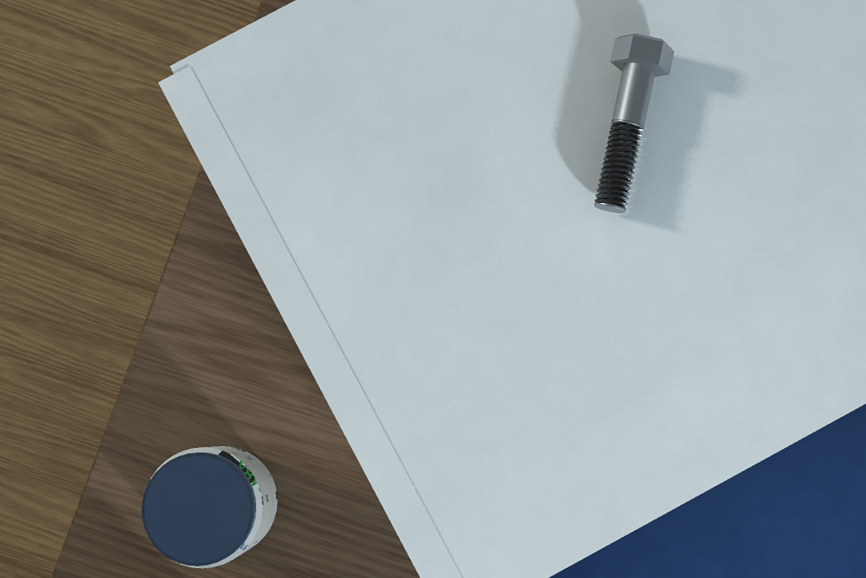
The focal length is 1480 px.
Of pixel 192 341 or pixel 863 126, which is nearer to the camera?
pixel 863 126

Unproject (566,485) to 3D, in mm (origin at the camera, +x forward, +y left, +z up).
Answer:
(522, -47, -69)

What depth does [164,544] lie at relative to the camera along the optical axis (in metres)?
0.849

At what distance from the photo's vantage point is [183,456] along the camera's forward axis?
0.855 metres

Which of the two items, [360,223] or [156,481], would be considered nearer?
[360,223]

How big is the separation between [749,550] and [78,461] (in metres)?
1.270

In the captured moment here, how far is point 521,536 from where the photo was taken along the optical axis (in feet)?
1.705

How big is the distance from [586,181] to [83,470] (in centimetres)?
134.0

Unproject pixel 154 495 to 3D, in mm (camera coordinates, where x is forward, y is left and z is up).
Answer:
(852, 160, -118)

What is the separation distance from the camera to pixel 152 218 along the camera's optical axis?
1.791 m

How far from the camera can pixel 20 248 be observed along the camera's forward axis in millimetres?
1787

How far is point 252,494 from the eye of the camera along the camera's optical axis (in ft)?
2.800

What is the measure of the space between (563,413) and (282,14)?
0.575ft

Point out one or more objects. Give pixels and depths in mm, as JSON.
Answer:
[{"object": "jar", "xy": [208, 506], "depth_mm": 851}]

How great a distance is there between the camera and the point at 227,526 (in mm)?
850

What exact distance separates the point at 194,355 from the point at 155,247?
841 millimetres

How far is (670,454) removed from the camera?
1.715 feet

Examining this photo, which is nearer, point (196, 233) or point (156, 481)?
point (156, 481)
